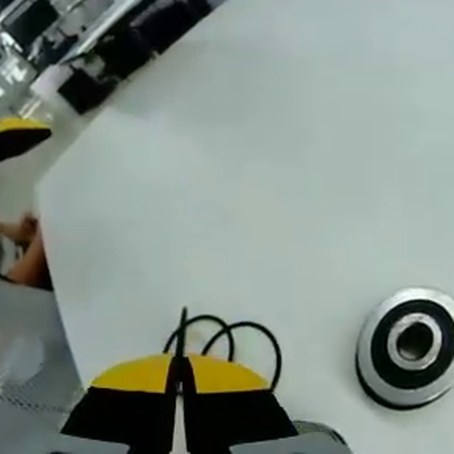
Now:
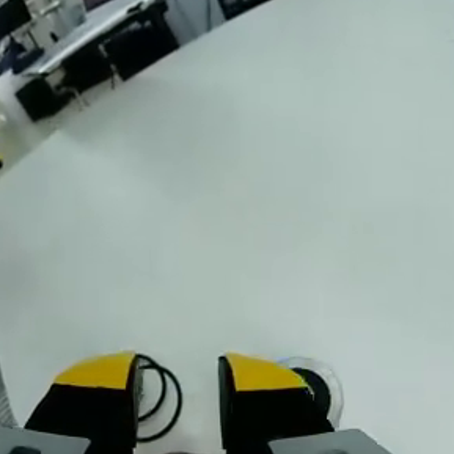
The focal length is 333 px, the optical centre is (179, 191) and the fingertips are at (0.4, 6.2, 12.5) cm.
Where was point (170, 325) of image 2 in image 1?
[253, 279]
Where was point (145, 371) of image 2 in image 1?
[232, 330]
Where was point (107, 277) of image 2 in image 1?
[178, 239]
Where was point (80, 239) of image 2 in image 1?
[145, 205]
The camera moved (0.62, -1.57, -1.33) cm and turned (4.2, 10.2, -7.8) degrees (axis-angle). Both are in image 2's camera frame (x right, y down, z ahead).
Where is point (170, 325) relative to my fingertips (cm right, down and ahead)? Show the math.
Match in image 1: (253, 279)
Lens distortion: too large to triangulate
Estimated depth: about 17.9 cm
Right of the camera: about -0.5 cm
Down from the camera: about 7.7 cm
From the fingertips = (right, down, depth) - fingertips = (-0.5, 7.7, 17.9) - (0.4, 6.2, 12.5) = (-0.9, 1.5, 5.4) cm
Between the fingers? no
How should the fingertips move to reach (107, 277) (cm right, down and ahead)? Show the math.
Match in image 1: (178, 239)
Lens distortion: too large to triangulate
Estimated depth: about 22.8 cm
Right of the camera: about -5.2 cm
Down from the camera: about 6.1 cm
From the fingertips = (right, down, depth) - fingertips = (-5.2, 6.1, 22.8) - (0.4, 6.2, 12.5) = (-5.6, -0.1, 10.3) cm
Between the fingers? no
